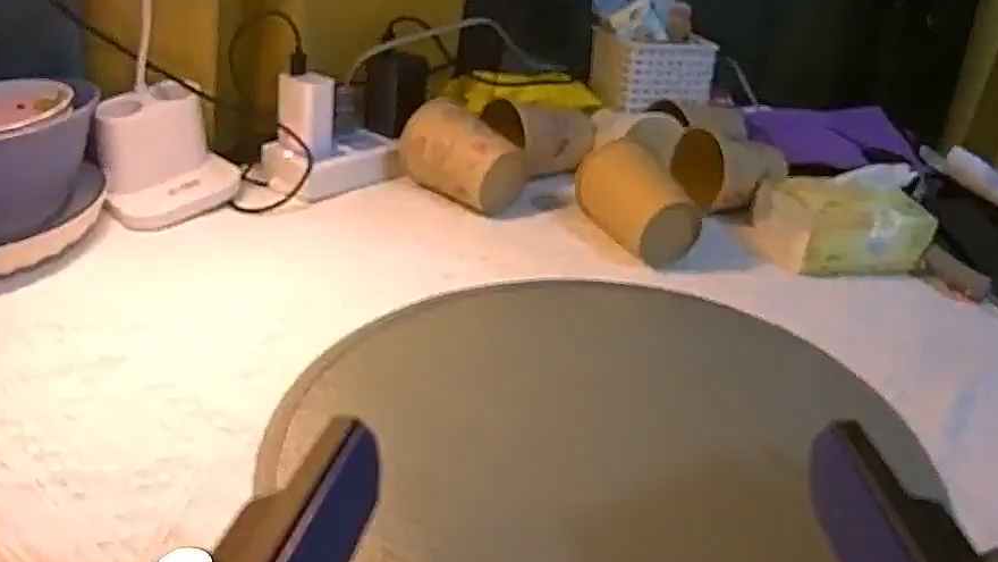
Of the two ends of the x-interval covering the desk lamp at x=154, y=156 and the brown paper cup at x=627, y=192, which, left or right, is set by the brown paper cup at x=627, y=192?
right
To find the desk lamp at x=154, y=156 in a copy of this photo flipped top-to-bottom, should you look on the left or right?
left
